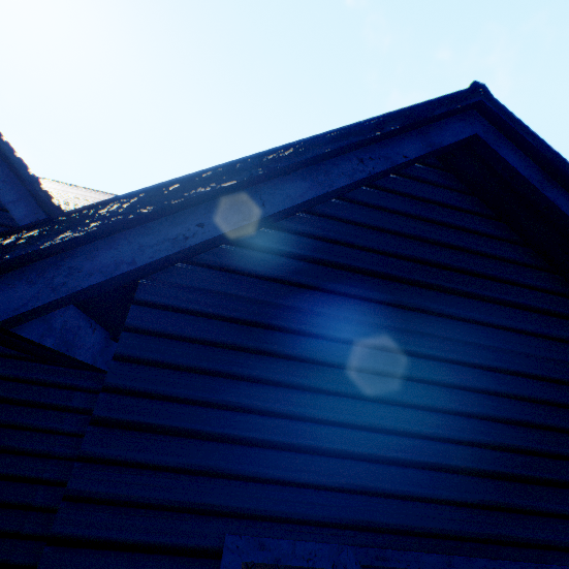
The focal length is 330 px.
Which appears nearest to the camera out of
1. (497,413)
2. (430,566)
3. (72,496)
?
(72,496)

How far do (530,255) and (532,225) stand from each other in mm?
258

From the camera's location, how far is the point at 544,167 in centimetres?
235

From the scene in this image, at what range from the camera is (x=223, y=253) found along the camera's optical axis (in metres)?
2.24

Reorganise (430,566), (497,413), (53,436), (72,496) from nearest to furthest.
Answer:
1. (72,496)
2. (430,566)
3. (497,413)
4. (53,436)

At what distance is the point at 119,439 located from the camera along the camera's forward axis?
176 centimetres

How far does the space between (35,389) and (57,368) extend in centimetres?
21

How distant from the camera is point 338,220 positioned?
8.22 ft

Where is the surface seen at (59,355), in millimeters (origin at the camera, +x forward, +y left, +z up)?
(2247, 1479, -467)

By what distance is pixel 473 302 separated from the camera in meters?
2.46

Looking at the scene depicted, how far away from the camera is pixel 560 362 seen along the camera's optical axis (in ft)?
7.89

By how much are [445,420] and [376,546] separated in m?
0.82

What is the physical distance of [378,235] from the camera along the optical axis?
2.52 meters

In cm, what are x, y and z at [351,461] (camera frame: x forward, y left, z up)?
(191, -39, -102)

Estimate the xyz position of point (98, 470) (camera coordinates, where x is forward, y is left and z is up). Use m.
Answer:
(1.69, 0.92, -0.92)

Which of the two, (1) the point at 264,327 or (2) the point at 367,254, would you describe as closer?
(1) the point at 264,327

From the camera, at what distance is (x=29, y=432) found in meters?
2.66

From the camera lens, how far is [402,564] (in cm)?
176

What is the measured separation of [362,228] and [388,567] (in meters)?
2.07

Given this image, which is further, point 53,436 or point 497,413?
point 53,436

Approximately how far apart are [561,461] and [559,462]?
0.02 metres

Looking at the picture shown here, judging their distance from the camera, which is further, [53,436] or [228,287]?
[53,436]

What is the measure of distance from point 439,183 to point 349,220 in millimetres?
1006
